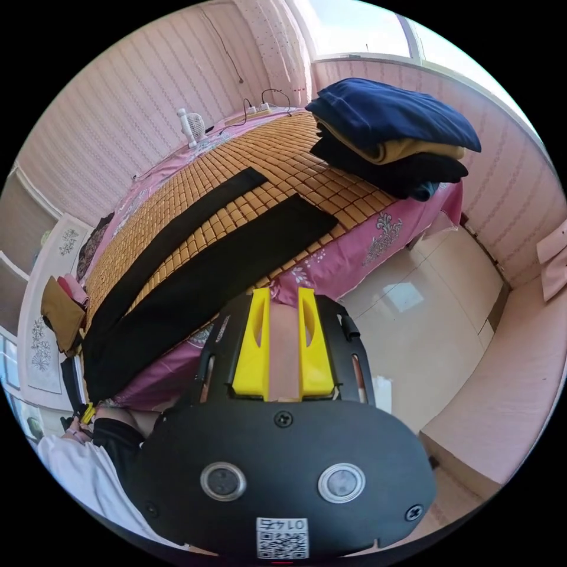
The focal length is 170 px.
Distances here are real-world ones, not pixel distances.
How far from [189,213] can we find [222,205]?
0.367 feet

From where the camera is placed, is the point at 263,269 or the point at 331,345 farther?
the point at 263,269

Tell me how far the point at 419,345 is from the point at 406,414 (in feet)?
0.96

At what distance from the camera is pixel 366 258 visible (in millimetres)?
299

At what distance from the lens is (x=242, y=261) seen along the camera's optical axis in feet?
0.86

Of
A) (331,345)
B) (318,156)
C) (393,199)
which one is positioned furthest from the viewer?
(318,156)

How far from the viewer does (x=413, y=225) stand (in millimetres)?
307

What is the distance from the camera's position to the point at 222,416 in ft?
0.14

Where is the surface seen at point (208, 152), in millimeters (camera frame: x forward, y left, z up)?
(595, 373, 671)

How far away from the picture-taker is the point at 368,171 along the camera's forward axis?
23.8 cm

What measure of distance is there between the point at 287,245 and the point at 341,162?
221mm

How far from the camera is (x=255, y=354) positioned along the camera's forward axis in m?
0.07

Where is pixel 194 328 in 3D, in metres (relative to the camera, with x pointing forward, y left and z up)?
(0.247, 0.151, -0.063)

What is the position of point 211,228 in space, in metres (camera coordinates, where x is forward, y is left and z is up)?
(0.317, 0.154, 0.128)

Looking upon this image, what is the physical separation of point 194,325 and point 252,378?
0.23 meters

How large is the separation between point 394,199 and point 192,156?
99.7 cm

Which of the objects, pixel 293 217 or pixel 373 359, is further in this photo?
pixel 373 359

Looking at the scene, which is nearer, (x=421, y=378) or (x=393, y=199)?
(x=393, y=199)

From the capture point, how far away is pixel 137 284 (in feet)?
1.07

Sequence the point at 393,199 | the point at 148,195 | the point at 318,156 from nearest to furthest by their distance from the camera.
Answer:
the point at 393,199, the point at 318,156, the point at 148,195

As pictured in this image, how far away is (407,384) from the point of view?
48.8 centimetres

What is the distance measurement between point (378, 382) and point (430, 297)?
44.0cm

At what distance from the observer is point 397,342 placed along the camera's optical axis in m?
0.56
